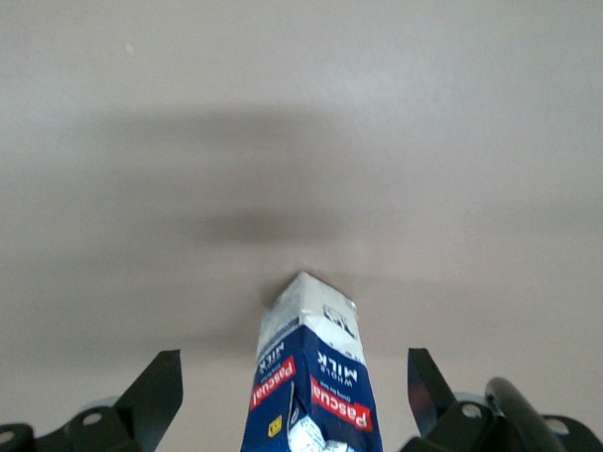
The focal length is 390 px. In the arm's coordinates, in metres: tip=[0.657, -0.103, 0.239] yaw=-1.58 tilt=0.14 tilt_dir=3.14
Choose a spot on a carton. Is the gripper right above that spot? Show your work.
Carton: at (311, 401)
Spot straight below the gripper: (306, 214)
Error right in the image ≈ 0.007 m
Error up in the image ≈ -0.072 m
Image right, in the arm's axes = (cos(yaw), sin(yaw)) = (cos(-1.58), sin(-1.58)) = (-0.009, -1.000)
Image up, in the arm's axes = (-sin(yaw), cos(yaw)) = (1.000, -0.009)
Move = error right × image right + error up × image up = 0.007 × (-0.009, -1.000) + (-0.072) × (1.000, -0.009) = (-0.072, -0.006) m
Target = tip + move = (0.657, -0.103) + (-0.072, -0.006) = (0.585, -0.109) m
Distance to move = √((-0.072)² + (-0.006)²) = 0.072 m
Lined up (within 0.02 m)? 0.072 ≥ 0.02, so no
